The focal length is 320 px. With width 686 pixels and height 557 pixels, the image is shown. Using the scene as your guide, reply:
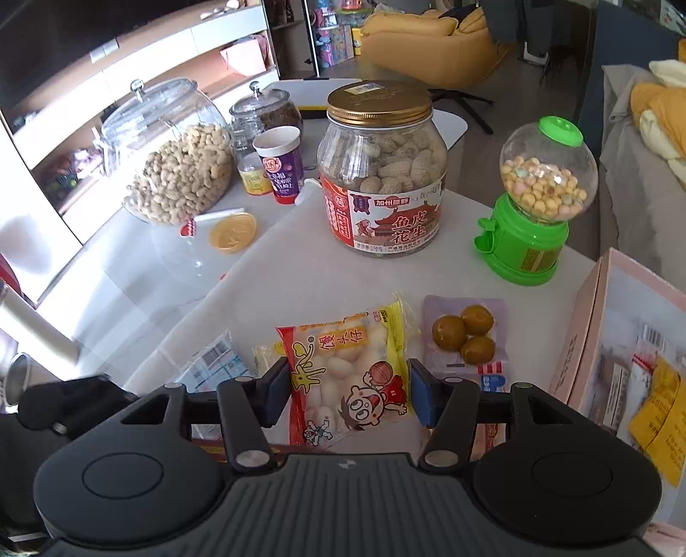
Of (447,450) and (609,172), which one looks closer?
(447,450)

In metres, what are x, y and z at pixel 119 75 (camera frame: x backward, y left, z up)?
(-1.081, 1.223, 1.135)

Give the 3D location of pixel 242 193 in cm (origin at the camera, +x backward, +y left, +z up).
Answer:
(-60.3, 21.5, 19.1)

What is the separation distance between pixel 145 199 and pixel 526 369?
2.144 feet

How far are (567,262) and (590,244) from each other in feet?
3.153

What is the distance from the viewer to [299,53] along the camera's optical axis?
202.4 centimetres

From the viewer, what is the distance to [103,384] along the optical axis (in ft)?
0.569

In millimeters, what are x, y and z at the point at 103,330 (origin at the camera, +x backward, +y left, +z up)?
(-445, 439, -78)

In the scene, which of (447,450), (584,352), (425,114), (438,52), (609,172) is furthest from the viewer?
(438,52)

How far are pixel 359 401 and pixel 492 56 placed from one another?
5.078ft

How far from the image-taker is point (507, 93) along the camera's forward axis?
1782 mm

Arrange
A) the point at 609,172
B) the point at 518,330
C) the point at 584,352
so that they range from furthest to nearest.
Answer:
the point at 609,172
the point at 518,330
the point at 584,352

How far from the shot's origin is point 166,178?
524mm

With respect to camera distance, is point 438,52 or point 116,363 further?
point 438,52

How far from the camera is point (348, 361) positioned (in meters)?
0.125

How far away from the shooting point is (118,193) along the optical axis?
0.503 metres

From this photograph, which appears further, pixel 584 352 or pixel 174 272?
pixel 174 272

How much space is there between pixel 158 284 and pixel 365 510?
1.836 ft

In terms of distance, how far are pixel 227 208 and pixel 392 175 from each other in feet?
1.462

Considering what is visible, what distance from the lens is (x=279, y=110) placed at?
1.837 ft

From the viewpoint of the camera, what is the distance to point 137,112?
0.411 m

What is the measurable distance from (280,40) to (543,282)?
251.8 cm

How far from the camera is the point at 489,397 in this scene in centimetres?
8.4
